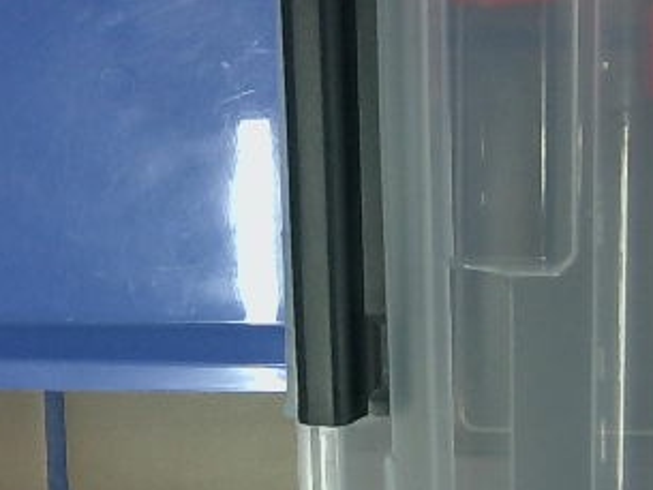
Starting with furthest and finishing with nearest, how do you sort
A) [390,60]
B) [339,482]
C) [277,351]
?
[277,351]
[339,482]
[390,60]

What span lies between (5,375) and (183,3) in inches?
7.37

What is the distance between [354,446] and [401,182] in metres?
0.080

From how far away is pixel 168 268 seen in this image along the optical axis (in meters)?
0.468

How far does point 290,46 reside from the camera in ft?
0.882

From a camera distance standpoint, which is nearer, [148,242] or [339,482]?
[339,482]

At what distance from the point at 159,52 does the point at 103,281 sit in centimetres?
11.0

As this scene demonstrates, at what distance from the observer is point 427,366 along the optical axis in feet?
0.944

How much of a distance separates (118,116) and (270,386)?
0.462ft

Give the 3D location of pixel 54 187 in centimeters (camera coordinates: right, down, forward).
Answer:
(-12.6, -2.7, 47.0)

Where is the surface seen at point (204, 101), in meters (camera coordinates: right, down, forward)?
(-0.055, -0.064, 0.453)

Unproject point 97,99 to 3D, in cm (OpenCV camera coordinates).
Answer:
(-10.4, -6.6, 46.0)

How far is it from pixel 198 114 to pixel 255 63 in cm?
3.5

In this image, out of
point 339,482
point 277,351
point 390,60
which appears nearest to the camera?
point 390,60

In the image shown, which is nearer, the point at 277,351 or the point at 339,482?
the point at 339,482

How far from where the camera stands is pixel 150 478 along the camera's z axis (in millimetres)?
490

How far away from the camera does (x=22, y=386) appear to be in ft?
1.513

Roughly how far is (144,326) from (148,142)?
0.087 metres

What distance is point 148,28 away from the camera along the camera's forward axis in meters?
0.451

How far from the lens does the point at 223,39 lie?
44.7 cm

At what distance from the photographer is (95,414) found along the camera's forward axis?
1.600 feet

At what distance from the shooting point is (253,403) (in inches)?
18.71

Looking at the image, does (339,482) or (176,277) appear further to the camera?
(176,277)
